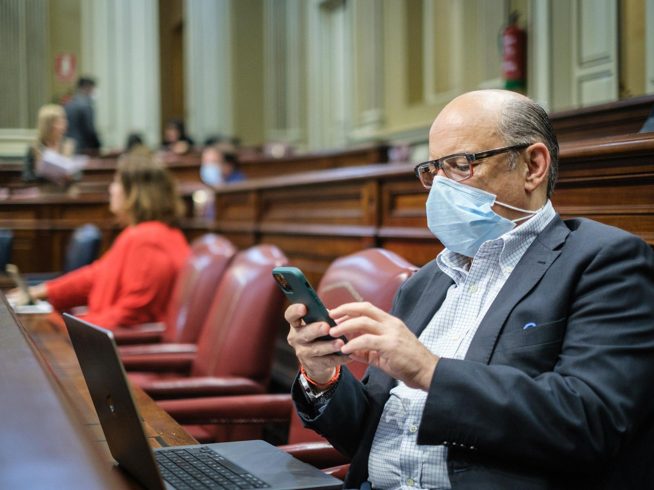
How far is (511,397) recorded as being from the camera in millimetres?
1009

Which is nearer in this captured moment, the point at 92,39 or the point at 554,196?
the point at 554,196

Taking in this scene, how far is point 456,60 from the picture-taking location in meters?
7.46

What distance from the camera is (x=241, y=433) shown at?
2066 mm

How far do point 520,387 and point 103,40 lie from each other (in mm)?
12013

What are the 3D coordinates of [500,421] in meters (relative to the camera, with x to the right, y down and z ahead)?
(0.25, 0.26, 1.01)

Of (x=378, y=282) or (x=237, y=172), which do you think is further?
(x=237, y=172)

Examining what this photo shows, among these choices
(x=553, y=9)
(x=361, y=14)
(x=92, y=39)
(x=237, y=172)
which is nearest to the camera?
(x=553, y=9)

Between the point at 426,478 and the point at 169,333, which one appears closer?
the point at 426,478

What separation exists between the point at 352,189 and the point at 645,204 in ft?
5.49

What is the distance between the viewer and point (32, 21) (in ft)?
37.3

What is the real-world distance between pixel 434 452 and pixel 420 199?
55.8 inches

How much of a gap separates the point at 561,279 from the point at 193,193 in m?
5.58

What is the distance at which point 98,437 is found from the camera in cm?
120

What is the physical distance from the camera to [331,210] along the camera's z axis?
325cm

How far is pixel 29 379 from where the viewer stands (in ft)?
2.48

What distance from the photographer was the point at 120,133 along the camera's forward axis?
1184cm

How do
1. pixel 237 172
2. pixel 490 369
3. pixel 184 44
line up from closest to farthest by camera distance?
pixel 490 369
pixel 237 172
pixel 184 44

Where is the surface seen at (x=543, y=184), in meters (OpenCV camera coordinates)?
(0.41, -0.12, 1.32)

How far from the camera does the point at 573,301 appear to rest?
3.68ft

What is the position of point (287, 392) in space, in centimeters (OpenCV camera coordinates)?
(-22, 81, 384)

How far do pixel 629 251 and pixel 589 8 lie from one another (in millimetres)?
4365

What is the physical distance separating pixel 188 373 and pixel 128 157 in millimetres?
1493
